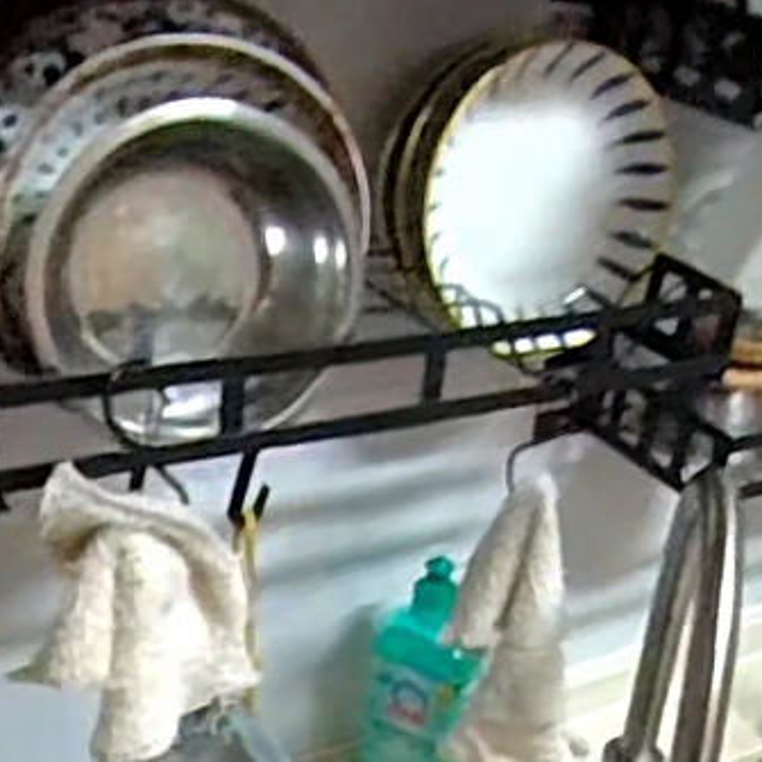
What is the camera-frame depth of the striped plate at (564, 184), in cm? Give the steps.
Opposite edges: (548, 39), (548, 317)
Physical size across the view: about 15.9 cm
Size in the image = 317 - 39 = 278 px
Focal length: about 1280 px
Depth = focal length * physical size / size in the image = 1280 * 15.9 / 278 = 73.2 cm
